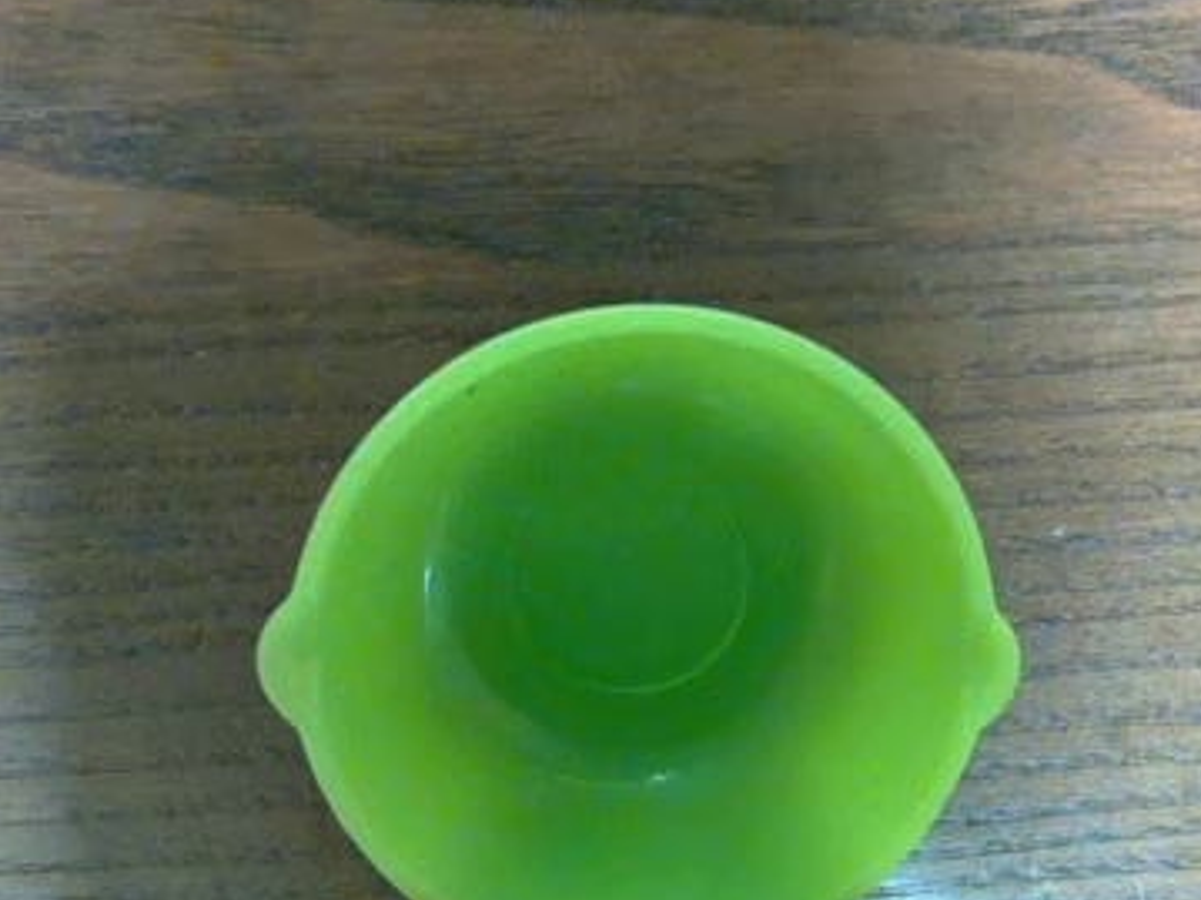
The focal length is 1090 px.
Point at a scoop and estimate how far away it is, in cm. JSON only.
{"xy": [643, 650], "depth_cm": 9.4}
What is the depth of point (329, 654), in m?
0.070
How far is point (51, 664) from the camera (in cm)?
9.2
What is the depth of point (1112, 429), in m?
0.096
